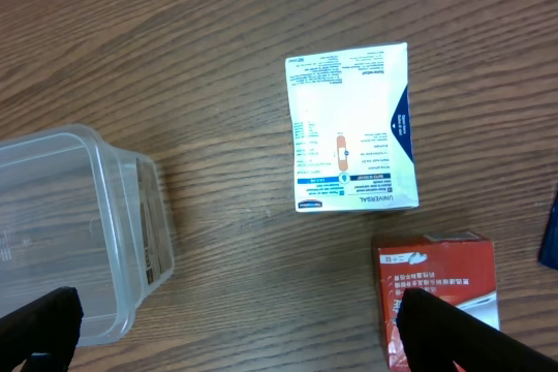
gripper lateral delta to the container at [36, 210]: 19.5 centimetres left.
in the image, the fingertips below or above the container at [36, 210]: Below.
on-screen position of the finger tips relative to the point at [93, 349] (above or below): Above.
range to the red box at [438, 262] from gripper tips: 18.6 centimetres.
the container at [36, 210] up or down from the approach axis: Down.
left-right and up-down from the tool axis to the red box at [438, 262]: 13.5 centimetres right; 6.8 centimetres down.
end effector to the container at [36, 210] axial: 21.2 centimetres.
